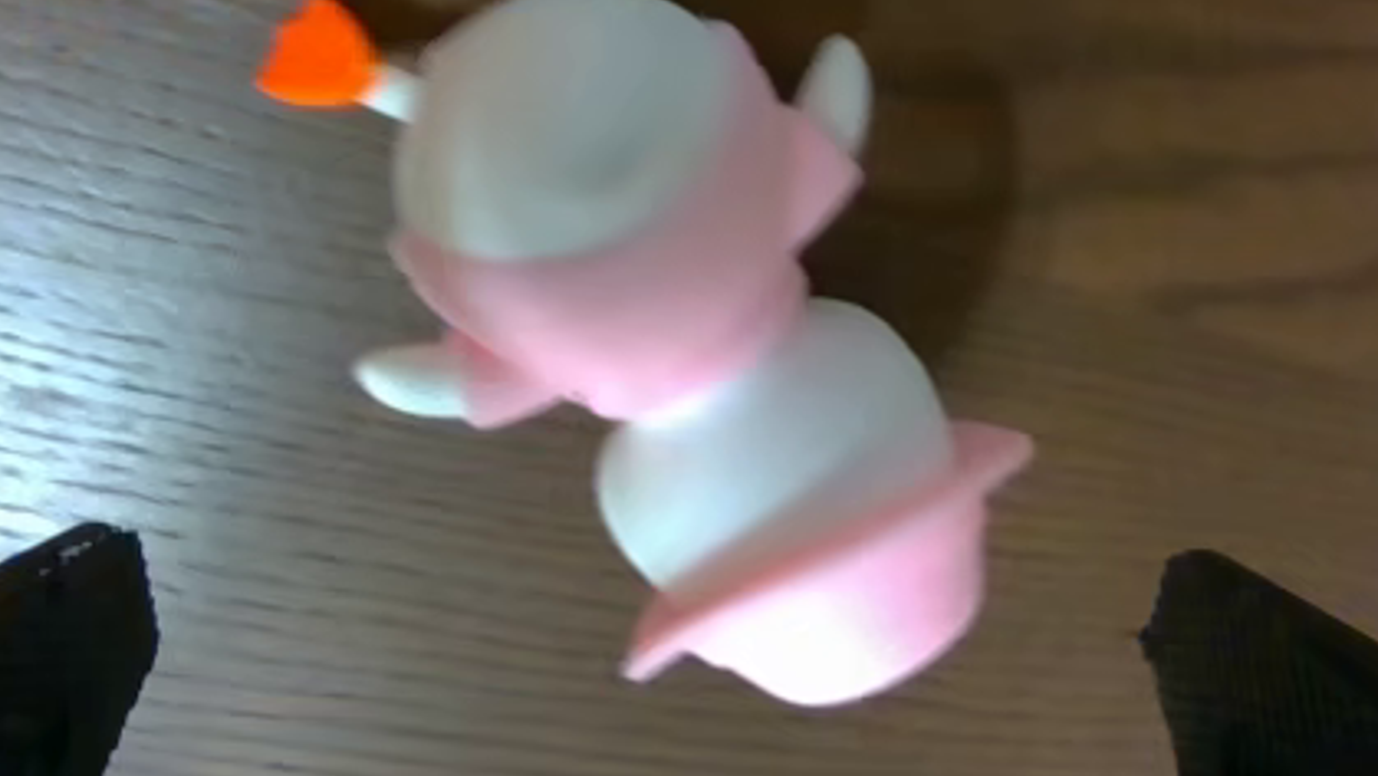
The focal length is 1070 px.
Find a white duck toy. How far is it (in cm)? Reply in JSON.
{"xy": [619, 185], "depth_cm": 12.2}
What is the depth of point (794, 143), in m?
0.136
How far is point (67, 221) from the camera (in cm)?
15.8
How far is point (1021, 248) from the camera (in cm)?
18.3
